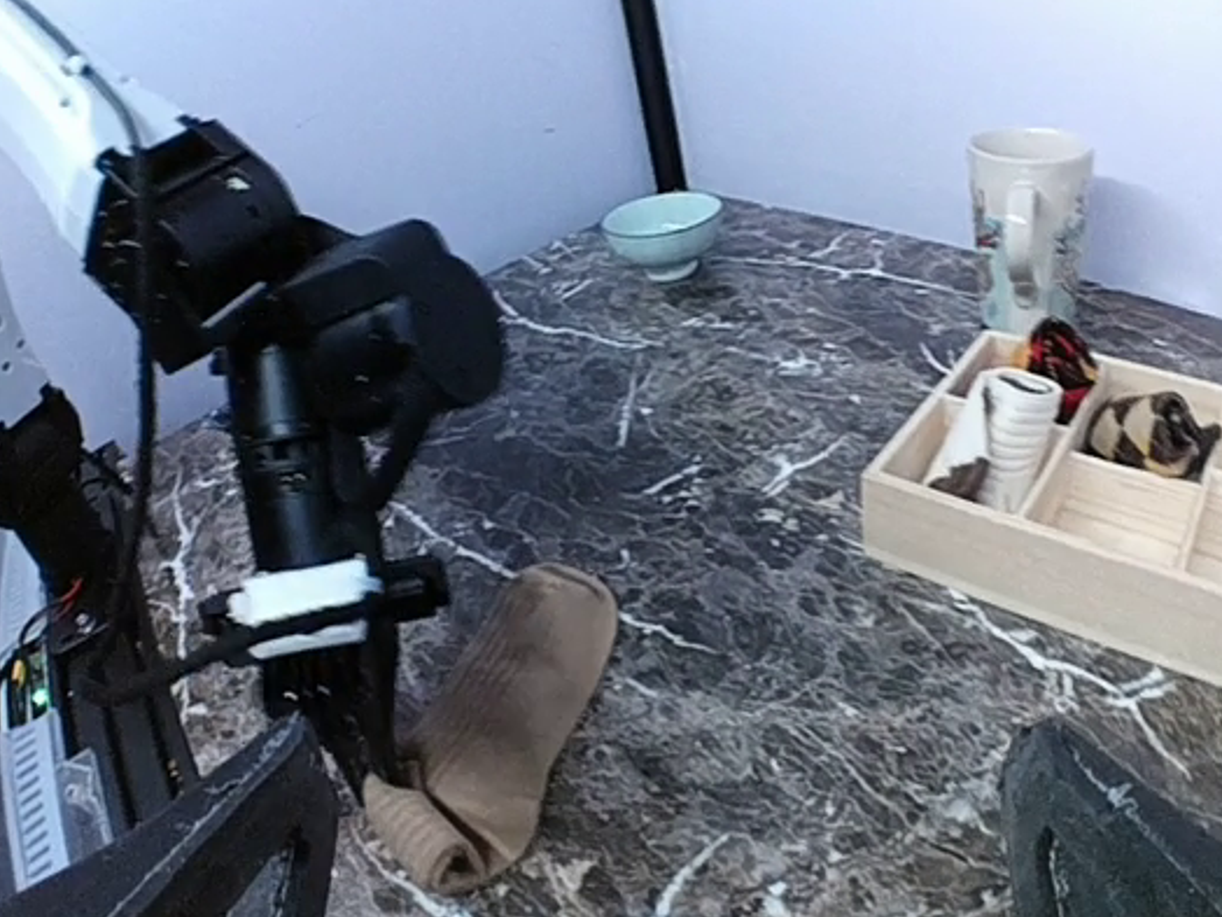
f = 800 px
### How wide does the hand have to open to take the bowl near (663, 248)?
9.6 cm

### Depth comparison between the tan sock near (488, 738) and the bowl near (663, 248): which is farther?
the bowl

